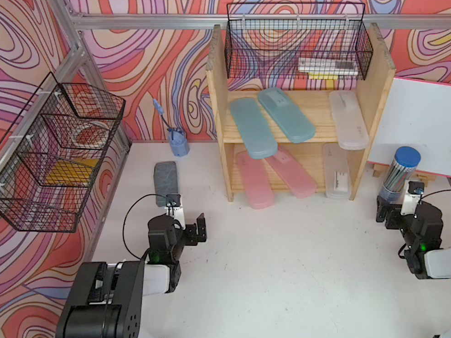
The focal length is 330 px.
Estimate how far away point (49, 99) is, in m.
0.791
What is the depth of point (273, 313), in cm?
85.2
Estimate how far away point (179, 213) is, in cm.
84.4
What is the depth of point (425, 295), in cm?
87.5
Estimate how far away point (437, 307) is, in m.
0.856
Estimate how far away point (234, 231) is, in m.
1.015
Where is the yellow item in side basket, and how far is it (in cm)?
(78, 171), 72.6 cm
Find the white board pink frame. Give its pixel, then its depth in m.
(448, 124), 1.039 m
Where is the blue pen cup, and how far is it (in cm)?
(180, 146), 114.4 cm
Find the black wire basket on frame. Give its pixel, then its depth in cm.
(39, 179), 75.1 cm
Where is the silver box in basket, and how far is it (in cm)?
(315, 65), 82.4 cm
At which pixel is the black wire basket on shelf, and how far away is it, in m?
(298, 40), 0.982 m
